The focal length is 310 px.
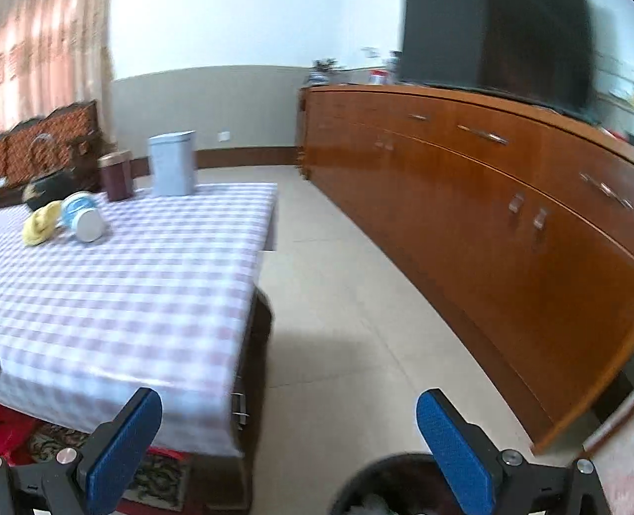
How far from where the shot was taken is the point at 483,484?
54 millimetres

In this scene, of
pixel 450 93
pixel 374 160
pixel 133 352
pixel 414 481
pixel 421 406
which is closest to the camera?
pixel 421 406

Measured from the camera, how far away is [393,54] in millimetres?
1558

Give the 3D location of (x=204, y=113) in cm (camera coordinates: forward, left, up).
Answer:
(233.3, 93.5, 129.8)

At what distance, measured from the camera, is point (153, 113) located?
2177 mm

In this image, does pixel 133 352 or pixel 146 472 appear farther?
pixel 146 472

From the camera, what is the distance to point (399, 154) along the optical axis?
117.7 centimetres

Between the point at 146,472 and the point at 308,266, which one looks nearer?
the point at 146,472

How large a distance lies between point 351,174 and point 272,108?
137.5 cm

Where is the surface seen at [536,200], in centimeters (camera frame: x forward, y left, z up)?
(60.9, -54.7, 16.4)

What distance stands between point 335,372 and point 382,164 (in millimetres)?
938

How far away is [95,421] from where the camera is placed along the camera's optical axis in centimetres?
18.5

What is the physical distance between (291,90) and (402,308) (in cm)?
225.2

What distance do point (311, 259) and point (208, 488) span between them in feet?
3.352

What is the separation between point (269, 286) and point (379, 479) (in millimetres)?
810

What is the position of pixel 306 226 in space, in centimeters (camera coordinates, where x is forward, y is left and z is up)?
(157.5, 5.1, 15.8)

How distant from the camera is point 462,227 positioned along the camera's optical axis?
2.916 feet

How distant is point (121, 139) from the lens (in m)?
2.178

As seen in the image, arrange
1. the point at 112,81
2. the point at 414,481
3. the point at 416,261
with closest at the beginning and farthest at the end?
the point at 414,481
the point at 416,261
the point at 112,81

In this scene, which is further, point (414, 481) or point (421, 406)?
point (414, 481)

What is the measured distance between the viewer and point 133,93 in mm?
2018

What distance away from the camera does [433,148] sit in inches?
38.12

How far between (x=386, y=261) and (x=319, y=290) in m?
0.403
